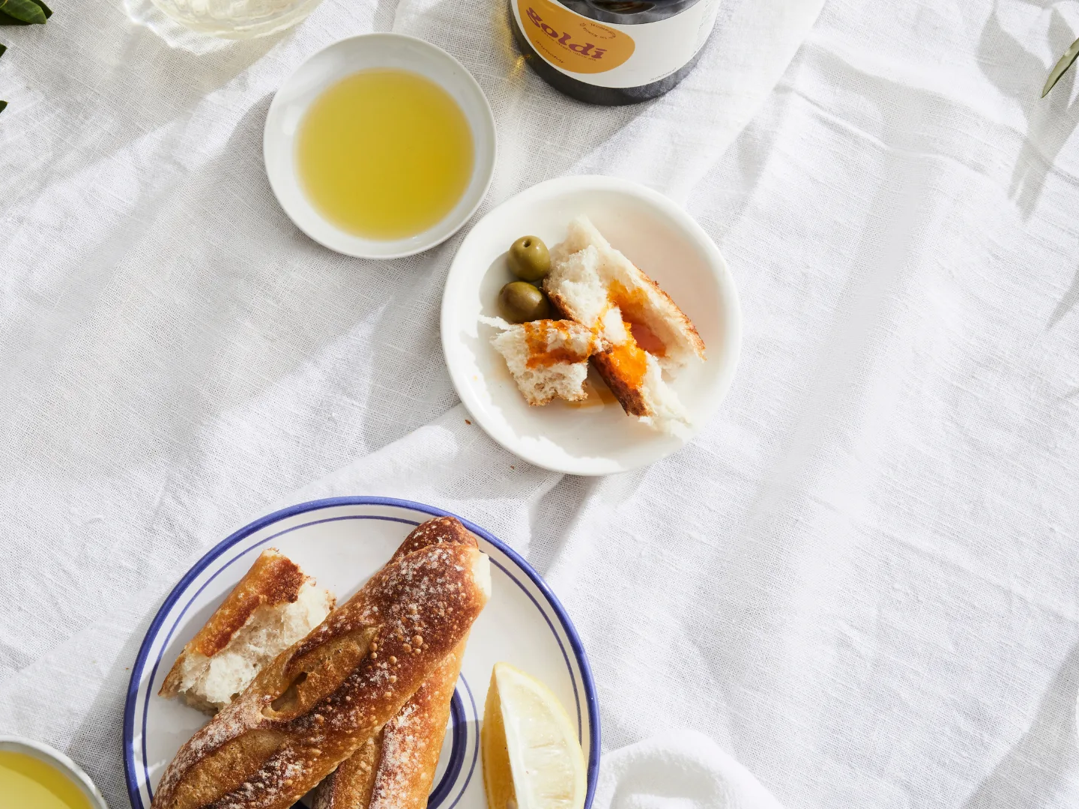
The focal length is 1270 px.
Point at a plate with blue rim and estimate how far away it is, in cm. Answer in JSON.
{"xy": [344, 570], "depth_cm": 53.7}
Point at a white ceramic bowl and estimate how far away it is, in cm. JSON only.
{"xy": [652, 254], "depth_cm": 56.3}
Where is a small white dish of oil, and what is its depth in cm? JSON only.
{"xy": [378, 146], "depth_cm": 56.4}
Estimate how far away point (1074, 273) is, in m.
0.593
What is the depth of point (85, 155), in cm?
57.2
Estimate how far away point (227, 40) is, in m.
0.574
